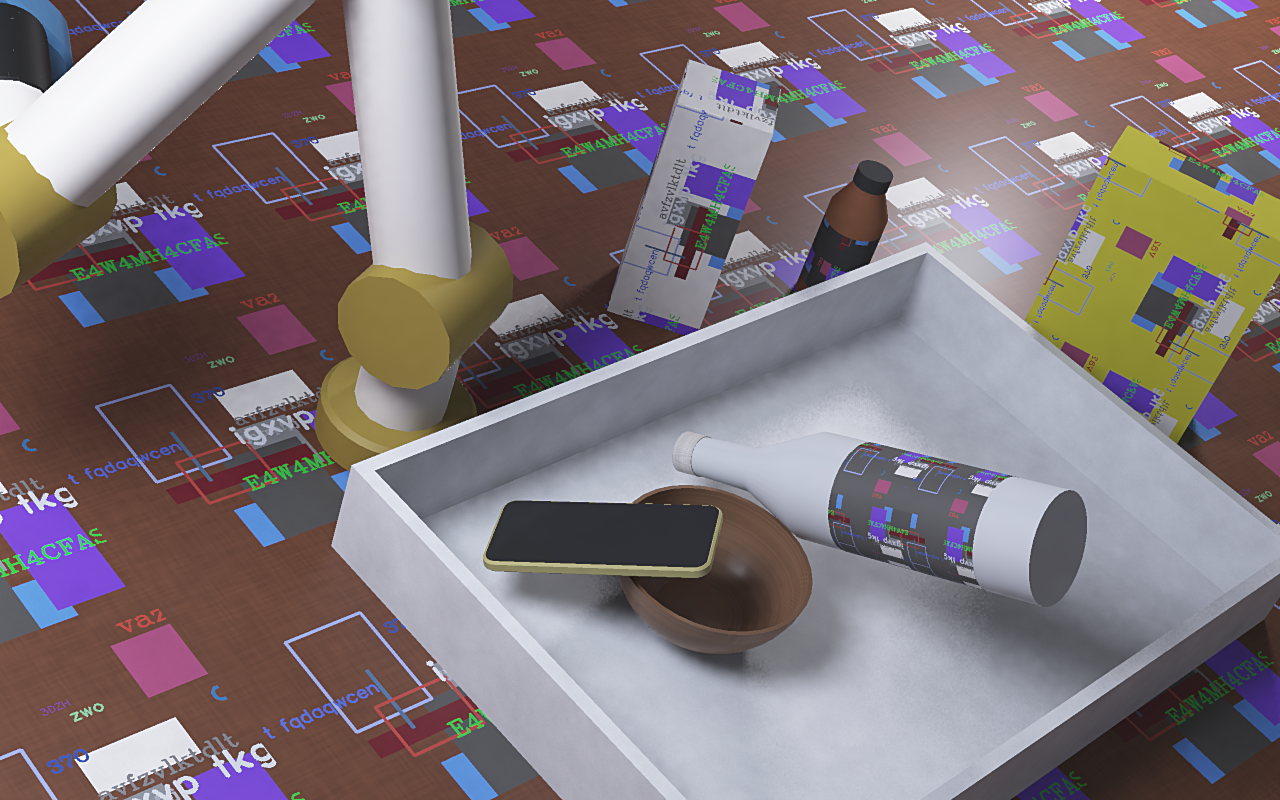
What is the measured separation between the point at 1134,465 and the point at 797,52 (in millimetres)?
638

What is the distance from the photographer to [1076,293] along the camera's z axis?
166.0cm

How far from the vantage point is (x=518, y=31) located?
6.247ft

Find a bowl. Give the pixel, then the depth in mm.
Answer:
[736,585], 1402 mm

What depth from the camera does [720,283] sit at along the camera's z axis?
168.7 cm

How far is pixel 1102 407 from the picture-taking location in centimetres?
158.8

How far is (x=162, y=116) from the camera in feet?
3.836

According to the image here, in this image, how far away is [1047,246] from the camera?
6.150 feet

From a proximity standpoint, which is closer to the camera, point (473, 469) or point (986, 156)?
point (473, 469)

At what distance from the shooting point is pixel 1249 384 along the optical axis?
1.793m

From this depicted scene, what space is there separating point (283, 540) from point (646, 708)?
10.39 inches

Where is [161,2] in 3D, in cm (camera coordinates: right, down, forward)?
(-27.6, -22.9, 116.3)

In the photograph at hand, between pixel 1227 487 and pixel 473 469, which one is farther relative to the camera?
pixel 1227 487

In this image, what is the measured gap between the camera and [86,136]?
45.41 inches

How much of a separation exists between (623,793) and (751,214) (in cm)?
72.0

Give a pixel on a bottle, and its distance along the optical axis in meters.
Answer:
[849,226], 1.642 meters

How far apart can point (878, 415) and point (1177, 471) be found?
234 mm

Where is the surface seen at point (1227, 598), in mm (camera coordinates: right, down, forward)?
(419, 141, 1436)

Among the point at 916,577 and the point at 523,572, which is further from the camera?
the point at 916,577
